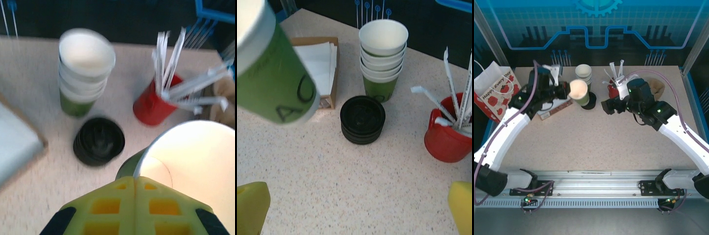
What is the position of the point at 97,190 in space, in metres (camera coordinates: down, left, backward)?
(0.029, 0.008, -0.076)

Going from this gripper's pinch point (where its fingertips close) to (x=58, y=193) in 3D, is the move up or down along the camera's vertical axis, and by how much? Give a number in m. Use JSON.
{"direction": "down", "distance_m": 0.107}

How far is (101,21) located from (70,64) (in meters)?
0.293

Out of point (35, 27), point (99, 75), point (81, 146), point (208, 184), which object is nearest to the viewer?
point (208, 184)

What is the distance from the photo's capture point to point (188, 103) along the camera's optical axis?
38.7 centimetres

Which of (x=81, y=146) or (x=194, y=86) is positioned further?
(x=194, y=86)

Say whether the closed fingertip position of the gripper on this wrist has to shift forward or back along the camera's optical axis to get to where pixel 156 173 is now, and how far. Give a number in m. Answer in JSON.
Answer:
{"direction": "forward", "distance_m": 0.063}

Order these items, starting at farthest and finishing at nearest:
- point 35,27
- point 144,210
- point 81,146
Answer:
1. point 35,27
2. point 81,146
3. point 144,210

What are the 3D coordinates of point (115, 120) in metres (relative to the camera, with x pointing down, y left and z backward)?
(0.006, 0.004, -0.469)

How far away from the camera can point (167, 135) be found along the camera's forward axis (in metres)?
0.106

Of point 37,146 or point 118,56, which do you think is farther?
point 118,56

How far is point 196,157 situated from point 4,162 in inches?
12.77

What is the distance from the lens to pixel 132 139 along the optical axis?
1.508 ft

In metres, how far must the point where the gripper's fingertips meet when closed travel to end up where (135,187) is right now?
0.016

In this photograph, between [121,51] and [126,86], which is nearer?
[126,86]

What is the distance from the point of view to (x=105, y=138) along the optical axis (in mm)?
391

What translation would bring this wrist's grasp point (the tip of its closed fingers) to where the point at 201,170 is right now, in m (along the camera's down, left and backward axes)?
(0.006, -0.055, -0.047)

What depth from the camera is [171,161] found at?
15.1cm

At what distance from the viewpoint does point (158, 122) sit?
1.547 ft

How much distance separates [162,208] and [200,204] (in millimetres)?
15

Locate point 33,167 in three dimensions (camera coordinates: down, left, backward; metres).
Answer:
(0.094, 0.157, -0.369)

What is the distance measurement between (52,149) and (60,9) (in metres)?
0.322

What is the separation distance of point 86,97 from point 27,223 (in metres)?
0.234

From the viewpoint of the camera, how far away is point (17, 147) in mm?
355

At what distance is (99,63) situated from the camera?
34.0cm

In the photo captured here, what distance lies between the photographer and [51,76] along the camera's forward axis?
0.472 metres

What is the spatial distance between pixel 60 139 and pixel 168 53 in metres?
0.473
